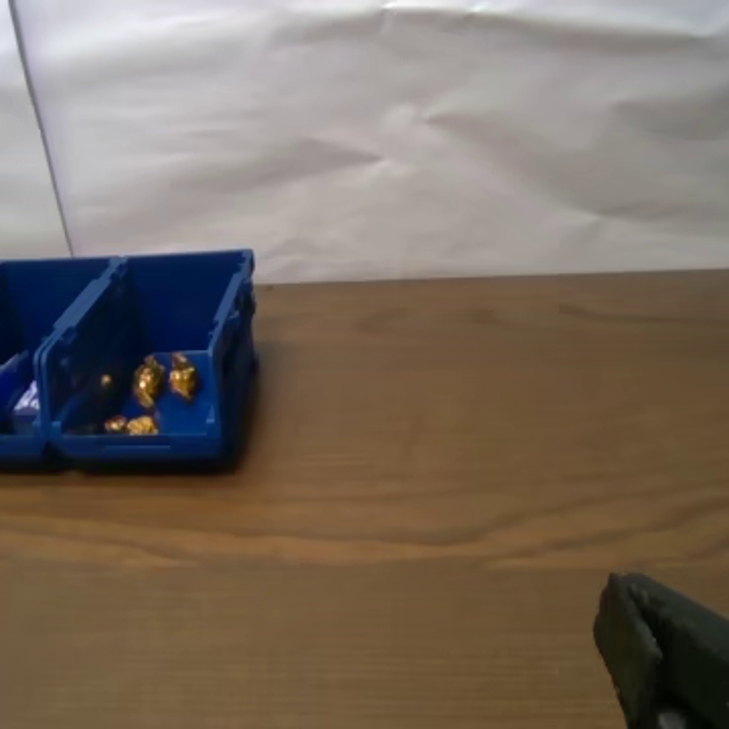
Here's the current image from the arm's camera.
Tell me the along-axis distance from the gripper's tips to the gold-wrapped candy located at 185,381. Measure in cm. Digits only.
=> 32.4
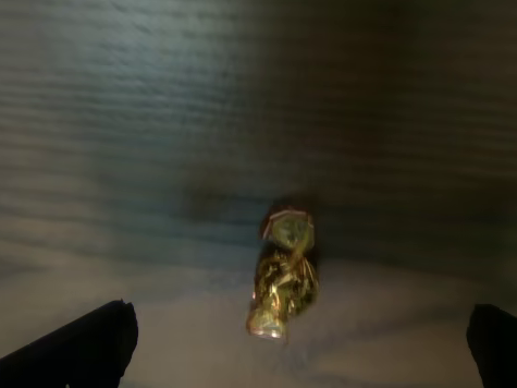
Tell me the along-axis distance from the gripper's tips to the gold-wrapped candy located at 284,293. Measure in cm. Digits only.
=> 1.6
